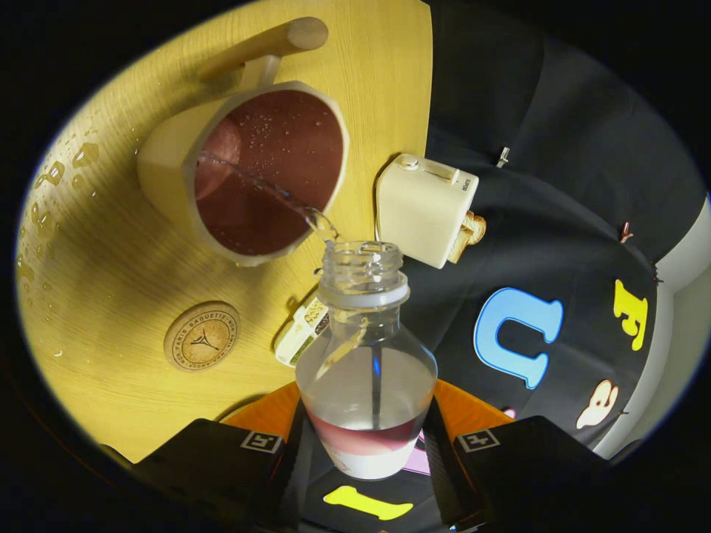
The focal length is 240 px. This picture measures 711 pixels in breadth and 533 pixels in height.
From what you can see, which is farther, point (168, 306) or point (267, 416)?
point (168, 306)

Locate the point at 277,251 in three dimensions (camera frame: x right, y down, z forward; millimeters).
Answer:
(-34, -8, 100)

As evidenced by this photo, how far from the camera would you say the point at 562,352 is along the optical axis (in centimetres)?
52.0

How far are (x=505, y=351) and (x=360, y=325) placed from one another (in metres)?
0.687

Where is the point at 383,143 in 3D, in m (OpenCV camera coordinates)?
(0.043, -0.241, 0.362)

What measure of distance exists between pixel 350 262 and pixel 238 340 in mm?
237

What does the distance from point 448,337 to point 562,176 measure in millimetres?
978

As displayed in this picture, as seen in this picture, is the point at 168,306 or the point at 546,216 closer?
the point at 168,306

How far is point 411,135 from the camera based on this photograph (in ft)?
1.471

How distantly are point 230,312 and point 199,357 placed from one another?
6.7cm

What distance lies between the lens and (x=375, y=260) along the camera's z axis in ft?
0.279

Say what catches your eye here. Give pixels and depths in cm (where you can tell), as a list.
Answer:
- uncapped bottle (366, 363): 8.6 cm
- round coaster (203, 337): 19.5 cm
- cup (247, 175)
- toaster (425, 209): 36.4 cm
- wet wooden table (114, 296)

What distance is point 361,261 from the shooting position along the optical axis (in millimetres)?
85

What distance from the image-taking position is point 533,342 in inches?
21.96

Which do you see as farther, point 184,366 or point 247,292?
point 247,292

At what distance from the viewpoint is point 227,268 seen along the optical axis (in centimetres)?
20.8

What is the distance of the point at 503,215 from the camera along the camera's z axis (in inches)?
30.69

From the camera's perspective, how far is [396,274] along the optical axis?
90mm
